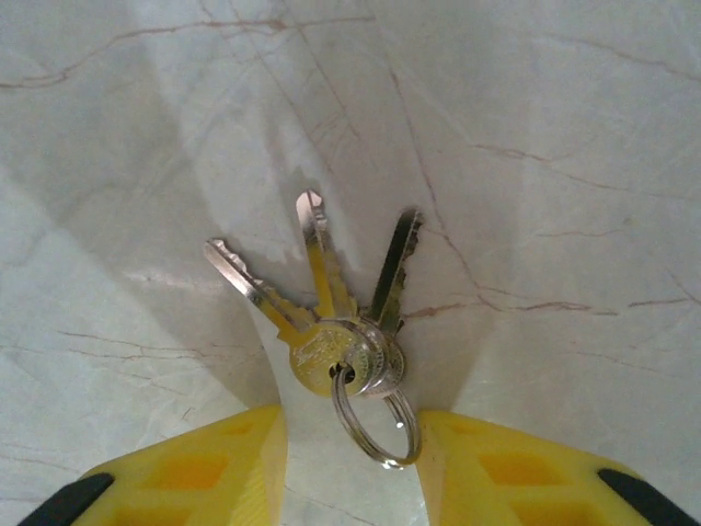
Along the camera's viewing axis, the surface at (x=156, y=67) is 6.7 cm out.
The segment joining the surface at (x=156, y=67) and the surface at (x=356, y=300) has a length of 5.1 cm.
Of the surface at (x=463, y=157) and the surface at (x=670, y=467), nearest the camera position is the surface at (x=463, y=157).
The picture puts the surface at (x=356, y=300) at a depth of 8.0 cm.
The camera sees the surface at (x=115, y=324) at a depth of 8.8 cm.
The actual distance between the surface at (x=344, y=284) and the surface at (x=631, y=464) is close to 7.3 cm.
